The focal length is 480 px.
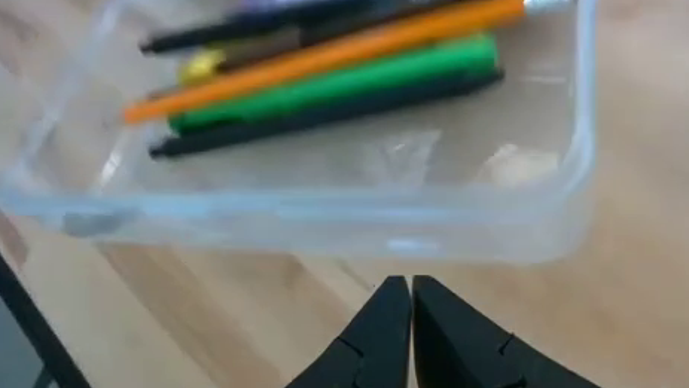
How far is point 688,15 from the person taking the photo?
0.480ft

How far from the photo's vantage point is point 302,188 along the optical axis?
212 millimetres

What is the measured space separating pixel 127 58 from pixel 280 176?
0.13 metres

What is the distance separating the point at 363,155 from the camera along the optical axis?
0.20 metres

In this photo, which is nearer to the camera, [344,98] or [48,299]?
[344,98]

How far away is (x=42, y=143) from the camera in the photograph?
0.31 metres

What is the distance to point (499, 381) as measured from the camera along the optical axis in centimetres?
5.9

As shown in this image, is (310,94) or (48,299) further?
(48,299)

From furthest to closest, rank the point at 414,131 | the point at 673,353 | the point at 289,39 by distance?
the point at 289,39
the point at 414,131
the point at 673,353

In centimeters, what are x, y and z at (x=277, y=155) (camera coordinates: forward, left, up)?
(22.1, 3.0, 1.7)

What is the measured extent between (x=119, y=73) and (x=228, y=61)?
9.7cm

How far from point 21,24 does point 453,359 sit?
1.234 ft

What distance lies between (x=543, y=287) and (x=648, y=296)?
3.1cm

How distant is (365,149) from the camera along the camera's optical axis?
7.81 inches

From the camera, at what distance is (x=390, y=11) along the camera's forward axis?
0.18m

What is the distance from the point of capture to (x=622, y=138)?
0.15 meters

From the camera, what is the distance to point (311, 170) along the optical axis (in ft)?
0.69

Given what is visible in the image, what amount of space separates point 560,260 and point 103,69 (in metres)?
0.27

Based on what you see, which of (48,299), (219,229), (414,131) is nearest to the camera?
(414,131)

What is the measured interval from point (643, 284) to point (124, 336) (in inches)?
9.67

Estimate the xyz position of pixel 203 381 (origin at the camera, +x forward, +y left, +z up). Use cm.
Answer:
(23.0, 6.7, -9.0)

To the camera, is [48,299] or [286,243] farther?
[48,299]

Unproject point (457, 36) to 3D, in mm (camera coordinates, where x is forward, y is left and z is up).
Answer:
(173, -40, 56)
